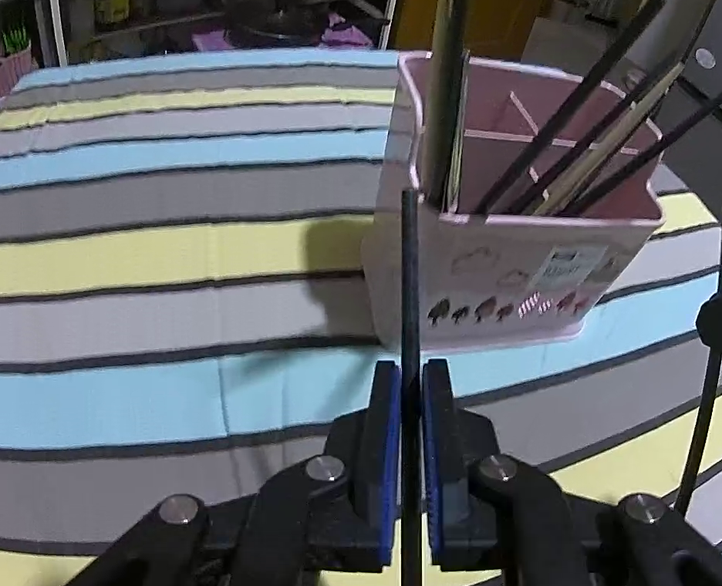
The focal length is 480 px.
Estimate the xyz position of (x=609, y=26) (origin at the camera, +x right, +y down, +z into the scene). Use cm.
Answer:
(197.1, -212.5, 299.0)

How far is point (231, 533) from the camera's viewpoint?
7.0 centimetres

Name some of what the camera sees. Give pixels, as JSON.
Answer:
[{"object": "thin black chopstick", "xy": [409, 277]}]

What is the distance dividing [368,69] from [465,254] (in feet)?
1.236

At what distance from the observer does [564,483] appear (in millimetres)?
236

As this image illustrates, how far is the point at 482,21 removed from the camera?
5.534 ft

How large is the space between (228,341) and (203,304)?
0.100 feet

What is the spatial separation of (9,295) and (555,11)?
374.7 centimetres

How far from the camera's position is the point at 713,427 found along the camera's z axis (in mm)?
262

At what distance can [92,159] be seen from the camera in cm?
33.0

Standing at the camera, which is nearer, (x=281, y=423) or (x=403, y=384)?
(x=403, y=384)

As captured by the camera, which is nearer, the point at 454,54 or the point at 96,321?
the point at 454,54

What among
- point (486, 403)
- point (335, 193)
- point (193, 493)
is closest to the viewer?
point (193, 493)

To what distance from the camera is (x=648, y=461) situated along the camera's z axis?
24.6cm

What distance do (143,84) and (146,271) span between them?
26.7 cm

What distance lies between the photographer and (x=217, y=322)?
10.60 inches

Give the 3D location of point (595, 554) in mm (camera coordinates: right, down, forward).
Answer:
(37, 45, 64)

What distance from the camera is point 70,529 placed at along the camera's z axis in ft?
0.608
